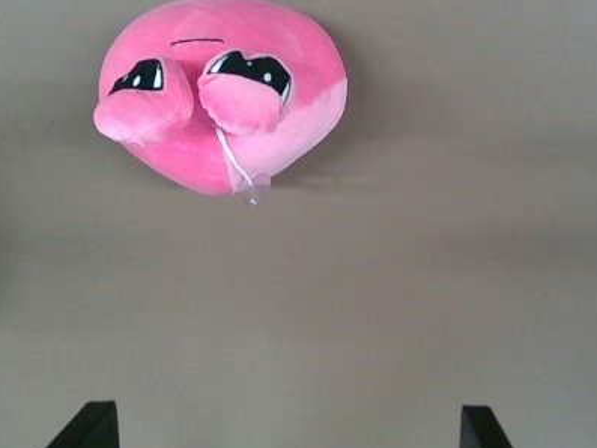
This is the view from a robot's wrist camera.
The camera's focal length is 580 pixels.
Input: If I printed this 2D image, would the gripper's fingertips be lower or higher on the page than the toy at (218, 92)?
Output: Lower.
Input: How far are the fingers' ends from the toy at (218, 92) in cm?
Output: Roughly 21.6 cm.
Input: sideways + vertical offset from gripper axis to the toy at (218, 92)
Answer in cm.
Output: 5.3 cm left, then 10.5 cm up.
